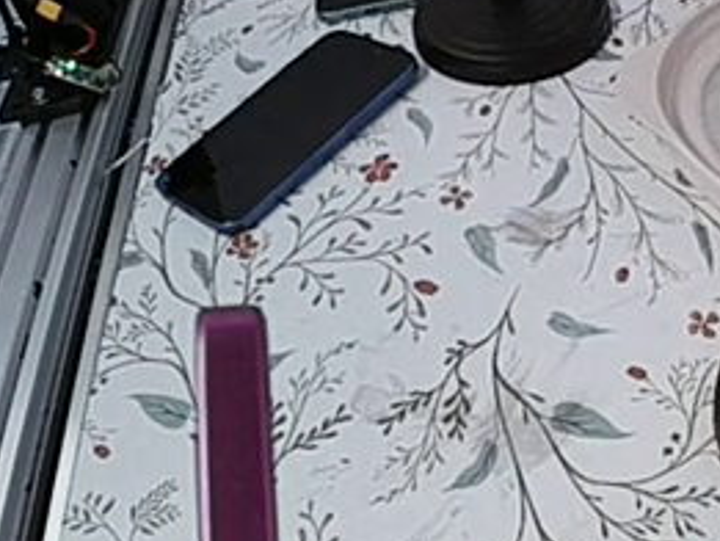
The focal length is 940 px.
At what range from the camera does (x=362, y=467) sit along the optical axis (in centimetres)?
35.5

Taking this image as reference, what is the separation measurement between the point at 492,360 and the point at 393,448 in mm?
54

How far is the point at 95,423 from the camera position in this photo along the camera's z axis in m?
0.40

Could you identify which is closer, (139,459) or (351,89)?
(139,459)

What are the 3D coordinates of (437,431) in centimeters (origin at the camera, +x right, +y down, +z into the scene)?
(3.0, 6.2, 35.9)

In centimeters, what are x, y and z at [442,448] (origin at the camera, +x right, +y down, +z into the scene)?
(3.2, 6.7, 35.3)

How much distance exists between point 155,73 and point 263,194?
0.526ft

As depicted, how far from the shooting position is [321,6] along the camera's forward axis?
22.21 inches

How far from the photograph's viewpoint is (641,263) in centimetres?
39.0

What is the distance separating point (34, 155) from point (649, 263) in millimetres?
359

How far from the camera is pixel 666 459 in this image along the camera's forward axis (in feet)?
1.08

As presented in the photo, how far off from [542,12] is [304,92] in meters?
0.14

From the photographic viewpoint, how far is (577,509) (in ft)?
1.06

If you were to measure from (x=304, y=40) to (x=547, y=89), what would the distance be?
0.16 metres

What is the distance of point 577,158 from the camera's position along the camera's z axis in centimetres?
43.8

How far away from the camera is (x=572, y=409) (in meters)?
0.35

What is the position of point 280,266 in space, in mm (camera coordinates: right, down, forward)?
(-37, -2, 435)

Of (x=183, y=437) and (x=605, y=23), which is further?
(x=605, y=23)

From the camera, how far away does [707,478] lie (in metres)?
0.32

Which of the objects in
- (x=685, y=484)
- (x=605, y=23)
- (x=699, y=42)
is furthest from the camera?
(x=605, y=23)

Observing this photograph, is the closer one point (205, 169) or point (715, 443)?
point (715, 443)

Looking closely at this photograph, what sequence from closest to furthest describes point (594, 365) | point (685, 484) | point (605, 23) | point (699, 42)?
point (685, 484) < point (594, 365) < point (699, 42) < point (605, 23)

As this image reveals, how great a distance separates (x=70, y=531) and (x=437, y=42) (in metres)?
0.31
